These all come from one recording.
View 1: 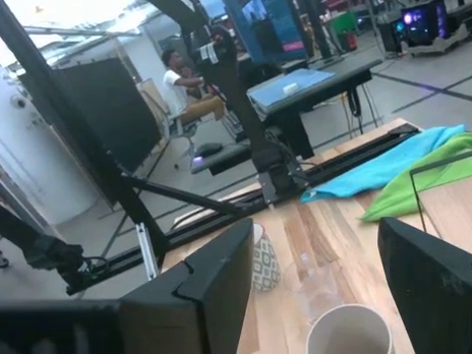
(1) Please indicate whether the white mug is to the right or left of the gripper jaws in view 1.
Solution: right
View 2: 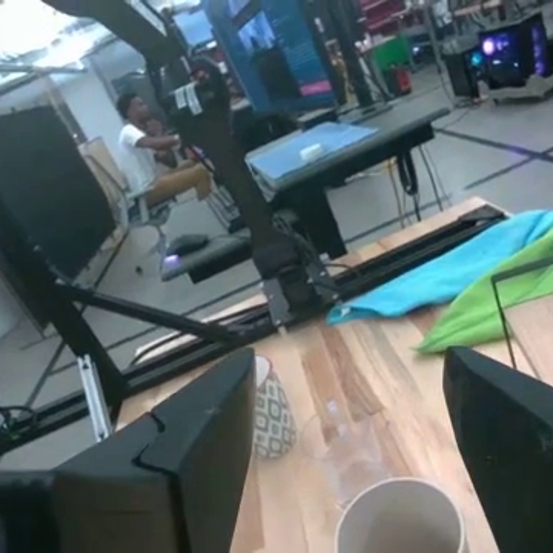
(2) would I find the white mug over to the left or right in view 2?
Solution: right
